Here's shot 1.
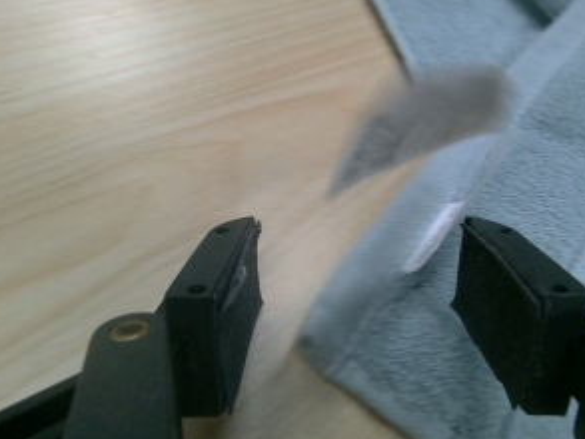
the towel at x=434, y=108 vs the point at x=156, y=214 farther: The towel at x=434, y=108
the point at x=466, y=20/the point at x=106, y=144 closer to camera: The point at x=106, y=144
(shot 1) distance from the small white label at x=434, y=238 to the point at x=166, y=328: 79 mm
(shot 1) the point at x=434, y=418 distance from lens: 92 mm
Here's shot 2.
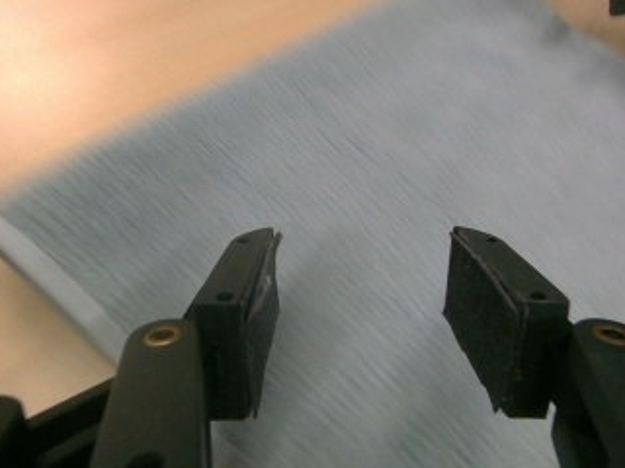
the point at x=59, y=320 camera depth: 136 mm
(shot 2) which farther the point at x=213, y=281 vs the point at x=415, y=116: The point at x=415, y=116
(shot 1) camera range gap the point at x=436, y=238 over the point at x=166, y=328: 51 mm
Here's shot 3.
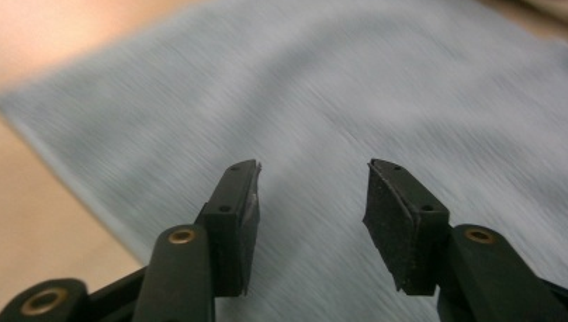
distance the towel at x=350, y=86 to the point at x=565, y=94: 181 mm
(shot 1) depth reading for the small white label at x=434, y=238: 119 mm
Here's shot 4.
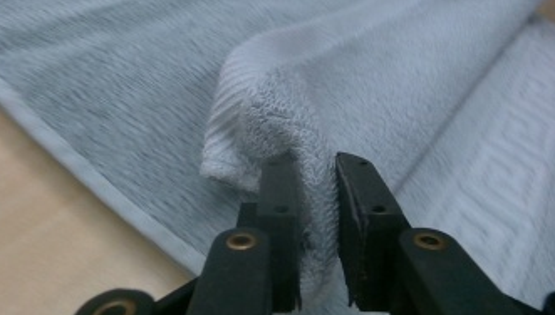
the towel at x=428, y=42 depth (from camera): 246 mm
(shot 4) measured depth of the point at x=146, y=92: 167 mm
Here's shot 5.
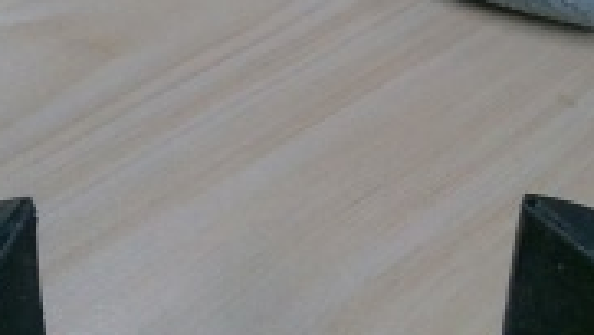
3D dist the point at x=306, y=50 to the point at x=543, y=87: 88 mm
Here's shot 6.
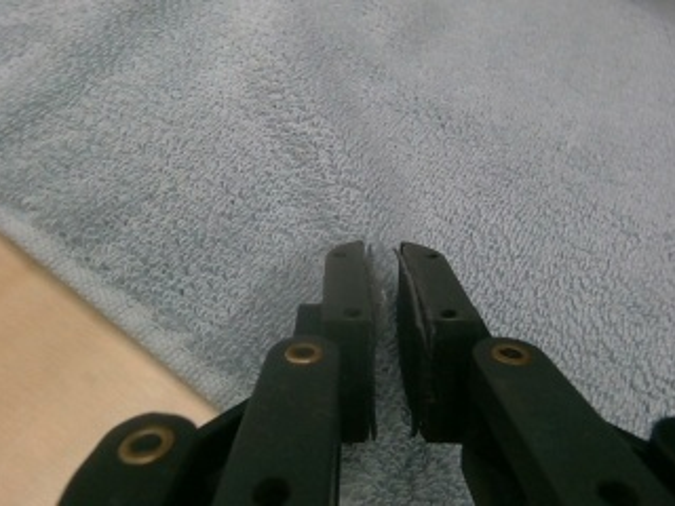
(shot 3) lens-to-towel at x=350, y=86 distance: 207 mm
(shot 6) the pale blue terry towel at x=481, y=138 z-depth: 167 mm
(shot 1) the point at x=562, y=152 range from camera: 161 mm
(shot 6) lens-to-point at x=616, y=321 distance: 124 mm
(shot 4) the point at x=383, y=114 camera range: 192 mm
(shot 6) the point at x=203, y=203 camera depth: 124 mm
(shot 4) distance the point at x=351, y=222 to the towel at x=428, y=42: 205 mm
